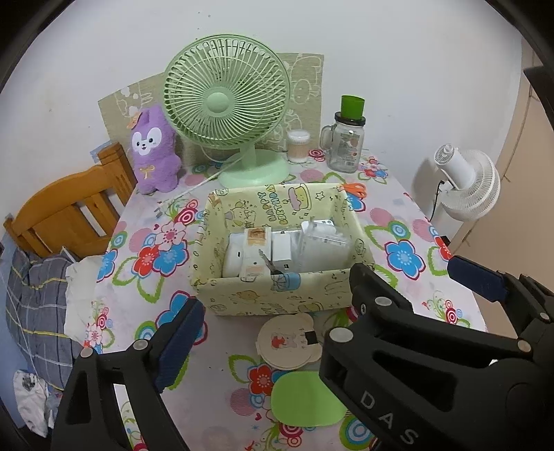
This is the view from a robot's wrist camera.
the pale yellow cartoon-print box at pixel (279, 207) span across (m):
0.197
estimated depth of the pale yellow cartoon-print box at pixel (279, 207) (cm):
32.2
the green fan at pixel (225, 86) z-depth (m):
0.240
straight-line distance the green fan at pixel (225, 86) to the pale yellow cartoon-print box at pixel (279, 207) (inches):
8.1
